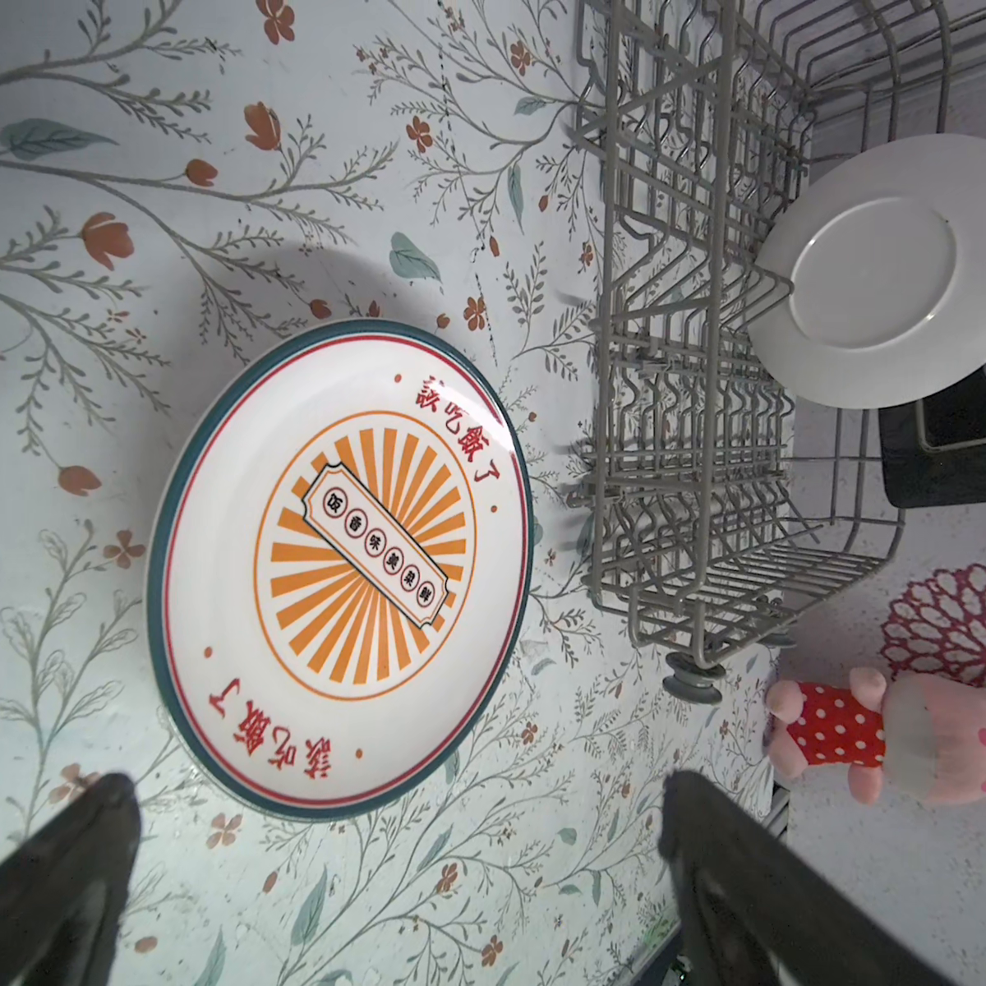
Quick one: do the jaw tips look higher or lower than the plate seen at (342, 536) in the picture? In the picture, the jaw tips appear lower than the plate seen at (342, 536).
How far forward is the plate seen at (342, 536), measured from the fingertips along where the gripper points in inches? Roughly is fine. 5 inches.
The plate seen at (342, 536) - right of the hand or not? No.
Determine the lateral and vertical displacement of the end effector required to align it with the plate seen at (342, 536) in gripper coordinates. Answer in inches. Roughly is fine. Left: 1 inch, then down: 1 inch.
